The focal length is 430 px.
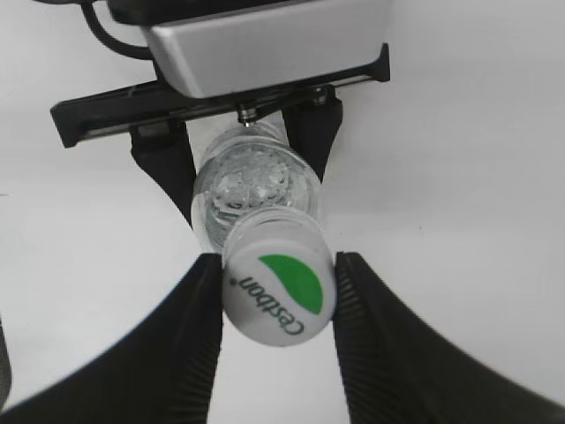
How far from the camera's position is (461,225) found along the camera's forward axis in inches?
12.15

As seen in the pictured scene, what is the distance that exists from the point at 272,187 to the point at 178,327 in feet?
0.307

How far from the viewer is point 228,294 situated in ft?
0.369

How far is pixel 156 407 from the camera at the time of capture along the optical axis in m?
0.060

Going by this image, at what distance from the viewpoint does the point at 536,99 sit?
0.293m

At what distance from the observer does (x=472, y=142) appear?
0.295 meters

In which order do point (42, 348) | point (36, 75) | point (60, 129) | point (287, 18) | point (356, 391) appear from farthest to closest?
point (42, 348), point (36, 75), point (60, 129), point (287, 18), point (356, 391)

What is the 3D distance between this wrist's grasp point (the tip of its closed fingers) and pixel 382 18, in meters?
0.083

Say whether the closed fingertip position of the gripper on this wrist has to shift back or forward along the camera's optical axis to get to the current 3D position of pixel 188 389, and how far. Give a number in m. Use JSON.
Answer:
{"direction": "back", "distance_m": 0.040}

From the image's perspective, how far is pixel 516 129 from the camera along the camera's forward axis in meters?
0.296

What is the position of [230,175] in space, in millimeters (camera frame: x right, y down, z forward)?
(-22, -8, 173)

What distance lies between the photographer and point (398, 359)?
0.071m

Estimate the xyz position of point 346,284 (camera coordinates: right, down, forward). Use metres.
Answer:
(0.015, 0.021, 0.103)

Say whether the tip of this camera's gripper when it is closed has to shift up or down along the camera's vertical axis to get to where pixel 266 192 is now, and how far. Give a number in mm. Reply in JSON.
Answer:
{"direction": "up", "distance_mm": 27}

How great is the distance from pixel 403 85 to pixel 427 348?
0.235 metres

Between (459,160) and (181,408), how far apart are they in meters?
0.268

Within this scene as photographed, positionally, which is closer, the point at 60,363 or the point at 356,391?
the point at 356,391

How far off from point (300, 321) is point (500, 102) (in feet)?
0.806

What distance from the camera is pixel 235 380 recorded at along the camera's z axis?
321 millimetres

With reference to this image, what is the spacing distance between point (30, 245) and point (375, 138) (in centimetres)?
23.5

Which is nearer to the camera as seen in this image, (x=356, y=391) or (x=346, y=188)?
(x=356, y=391)

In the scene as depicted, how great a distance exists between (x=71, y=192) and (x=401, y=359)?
25.9 centimetres

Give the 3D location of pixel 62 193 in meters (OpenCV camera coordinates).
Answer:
(-0.141, -0.001, 0.276)

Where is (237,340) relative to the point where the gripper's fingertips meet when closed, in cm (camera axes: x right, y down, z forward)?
(-3.3, 7.9, 19.2)

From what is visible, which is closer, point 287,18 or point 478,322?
point 287,18

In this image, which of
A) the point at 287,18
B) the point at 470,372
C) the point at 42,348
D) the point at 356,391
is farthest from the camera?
the point at 42,348

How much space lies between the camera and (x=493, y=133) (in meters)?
0.295
